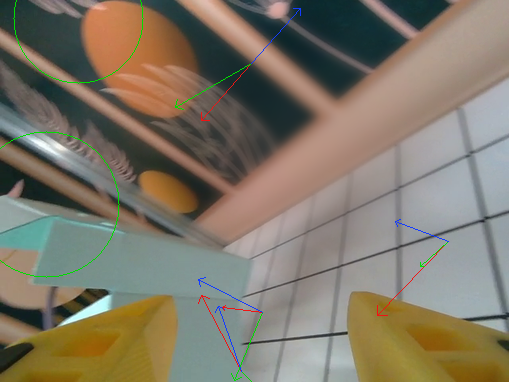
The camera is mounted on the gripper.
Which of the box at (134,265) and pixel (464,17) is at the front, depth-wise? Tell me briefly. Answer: That would be the box at (134,265).
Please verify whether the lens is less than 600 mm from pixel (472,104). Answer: Yep.
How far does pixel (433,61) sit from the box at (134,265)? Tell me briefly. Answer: They're about 462 mm apart.
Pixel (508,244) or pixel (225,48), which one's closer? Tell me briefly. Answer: Pixel (508,244).
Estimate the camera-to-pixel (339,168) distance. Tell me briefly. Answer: Maybe 623 mm.
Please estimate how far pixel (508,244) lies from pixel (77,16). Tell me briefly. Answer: About 701 mm, straight-line.
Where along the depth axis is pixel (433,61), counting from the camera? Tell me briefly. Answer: Depth: 434 mm.
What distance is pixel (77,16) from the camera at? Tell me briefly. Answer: Close to 547 mm.
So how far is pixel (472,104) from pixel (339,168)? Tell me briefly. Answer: Around 249 mm.
